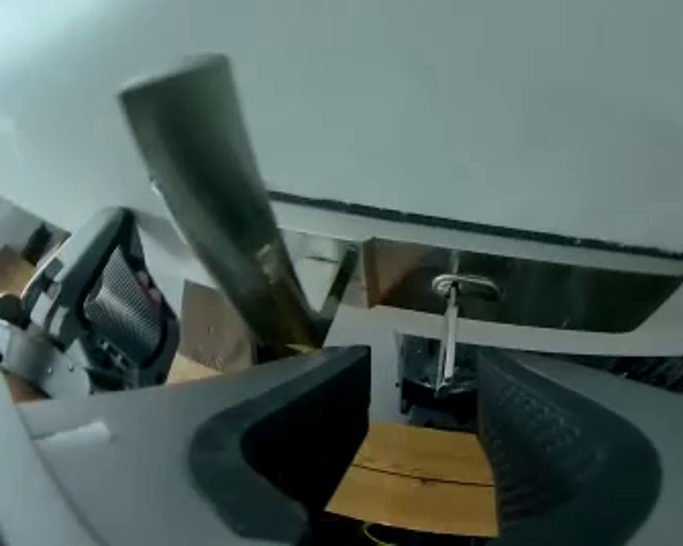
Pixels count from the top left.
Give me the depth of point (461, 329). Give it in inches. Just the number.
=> 7.7
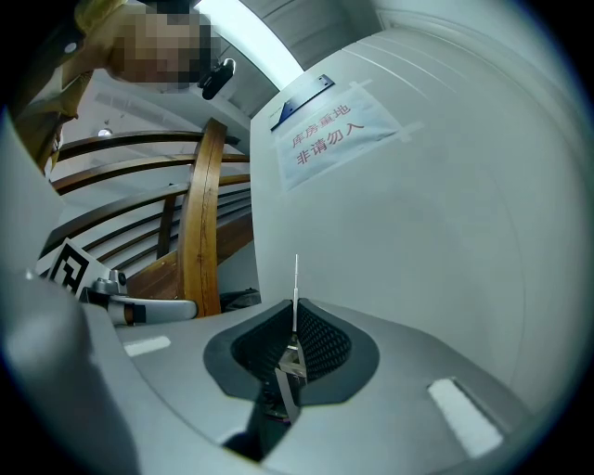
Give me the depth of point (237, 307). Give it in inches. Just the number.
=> 39.6
